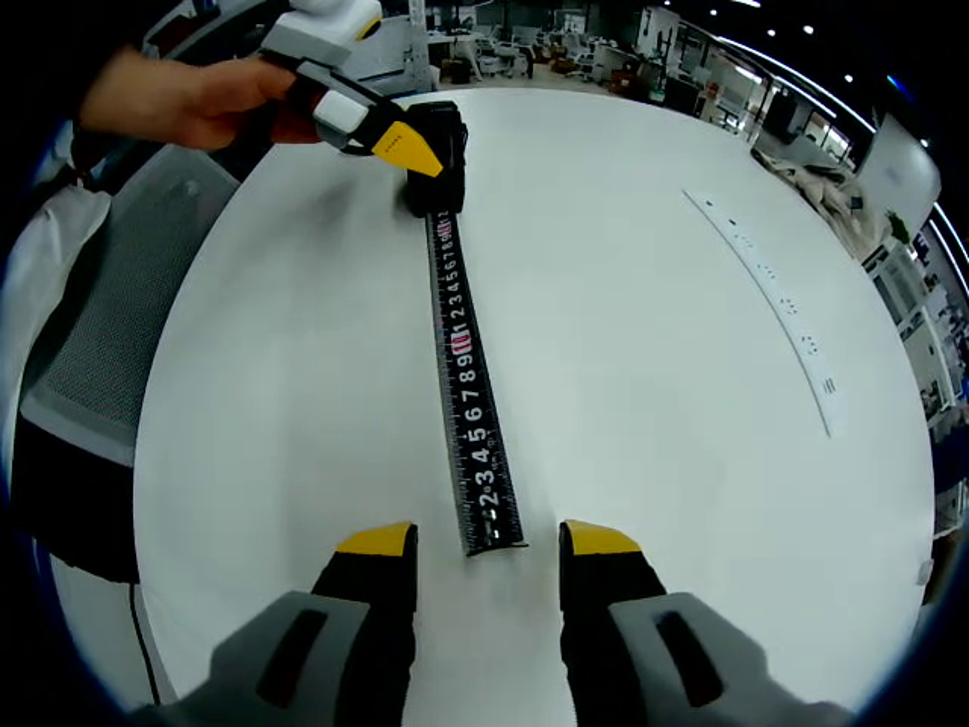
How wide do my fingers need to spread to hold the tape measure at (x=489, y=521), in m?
0.025 m

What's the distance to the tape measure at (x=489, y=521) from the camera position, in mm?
124 mm

